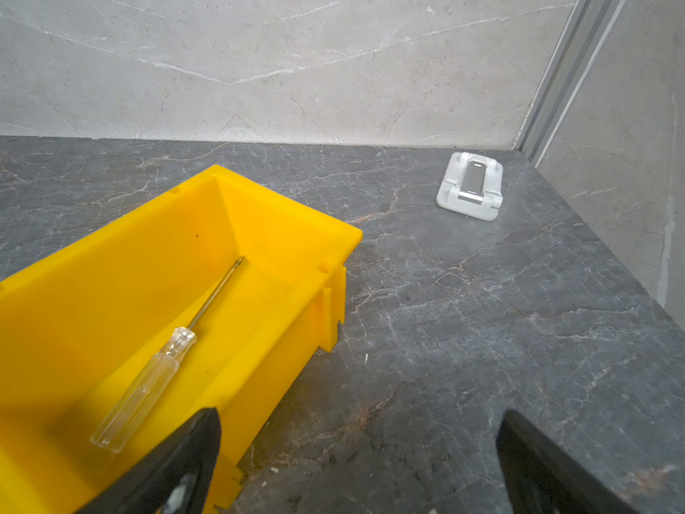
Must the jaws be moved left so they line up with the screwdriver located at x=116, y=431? Yes
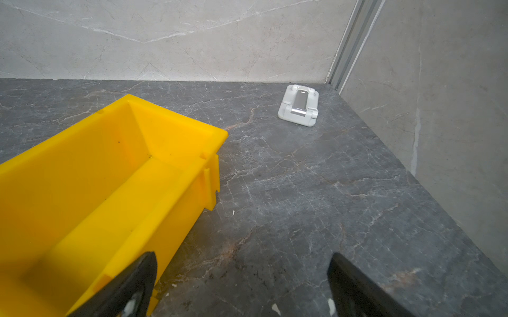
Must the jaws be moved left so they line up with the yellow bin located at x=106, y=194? Yes
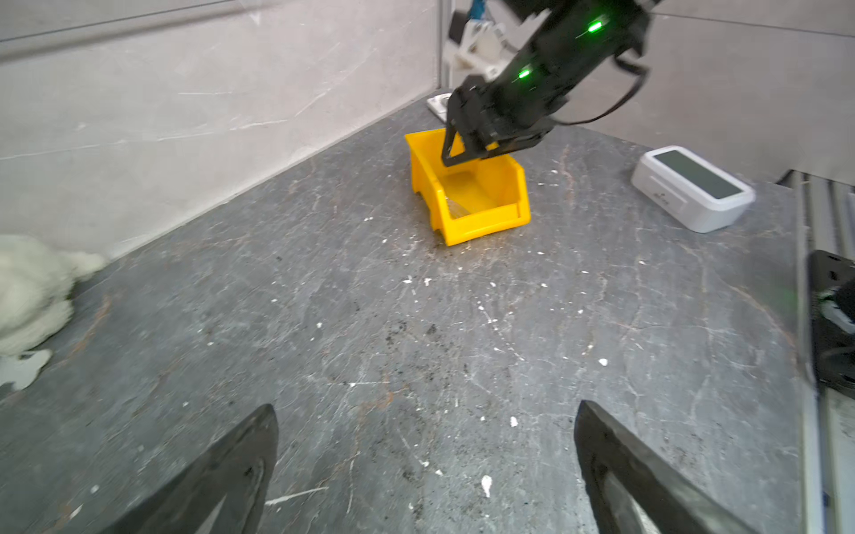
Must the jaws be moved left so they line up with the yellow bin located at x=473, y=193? No
